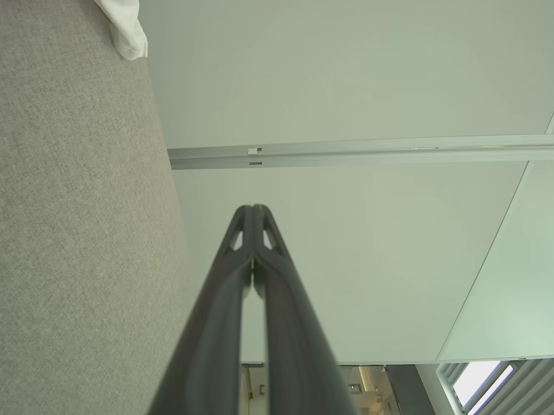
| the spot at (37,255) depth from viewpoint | 147 mm |
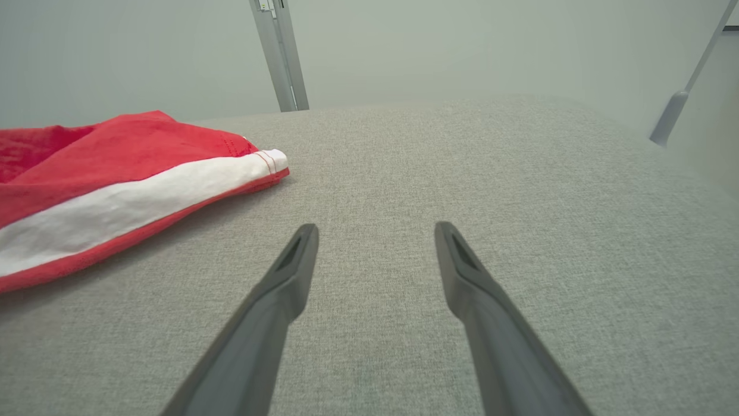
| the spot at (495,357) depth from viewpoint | 65 mm |
